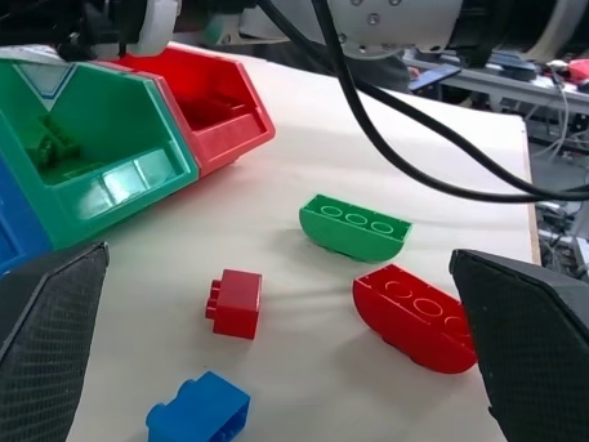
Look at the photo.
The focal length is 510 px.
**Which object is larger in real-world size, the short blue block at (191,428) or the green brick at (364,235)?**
The green brick

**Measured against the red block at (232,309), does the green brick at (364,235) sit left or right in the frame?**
Right

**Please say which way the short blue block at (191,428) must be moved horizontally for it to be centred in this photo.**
Right

